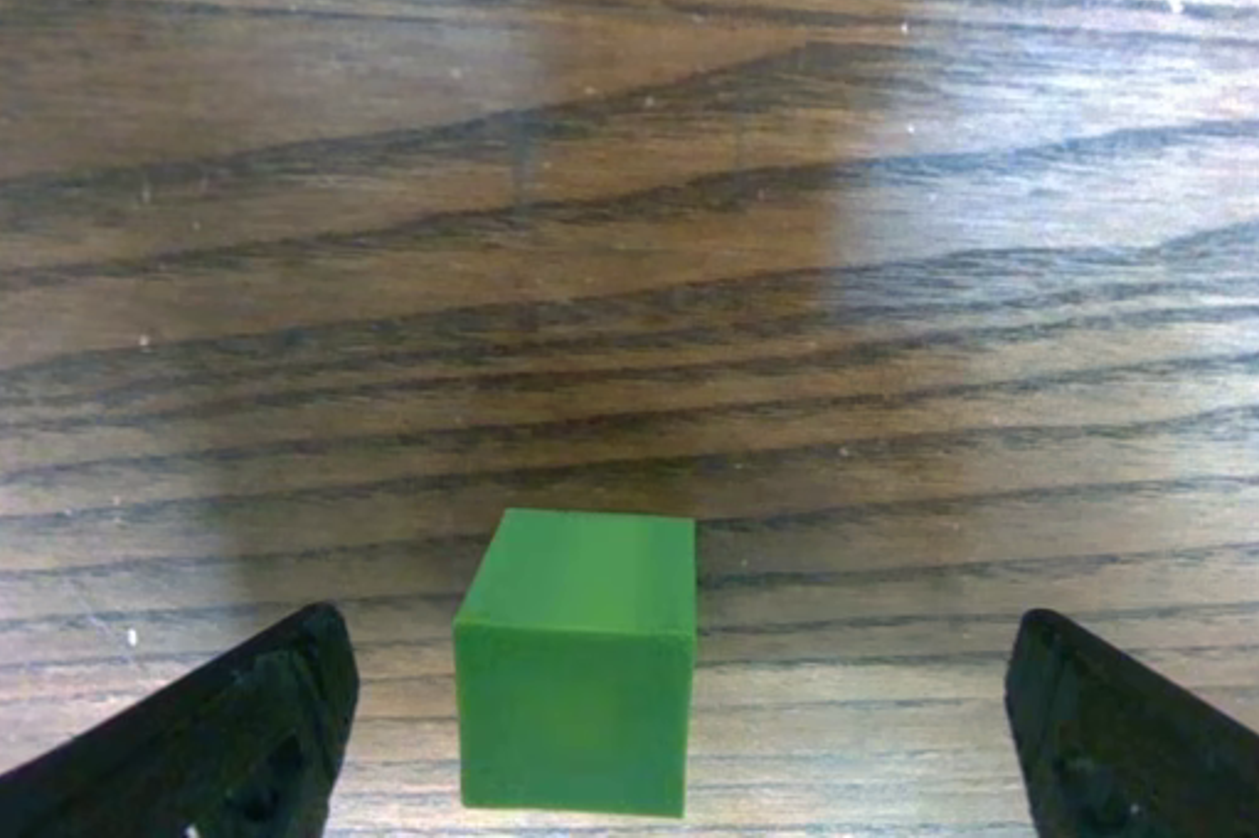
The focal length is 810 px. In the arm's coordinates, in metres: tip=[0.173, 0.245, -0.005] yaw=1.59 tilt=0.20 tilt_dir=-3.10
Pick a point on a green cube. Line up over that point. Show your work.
Green cube: pixel (575, 661)
Going straight down, the gripper lands at: (686, 650)
Error right in the image: about -0.011 m
Error up in the image: about 0.007 m
Image right, in the arm's axes = (cos(yaw), sin(yaw)) = (cos(1.59), sin(1.59)) = (-0.019, 1.000)
Image up, in the arm's axes = (-sin(yaw), cos(yaw)) = (-1.000, -0.019)
Move = error right * image right + error up * image up = -0.011 * (-0.019, 1.000) + 0.007 * (-1.000, -0.019) = (-0.007, -0.011) m
New position = tip + move = (0.173, 0.245) + (-0.007, -0.011) = (0.166, 0.234) m
Length of the move = sqrt((-0.007)^2 + (-0.011)^2) = 0.013 m
Lined up to begin with (within 0.02 m)? 0.013 < 0.02, so yes
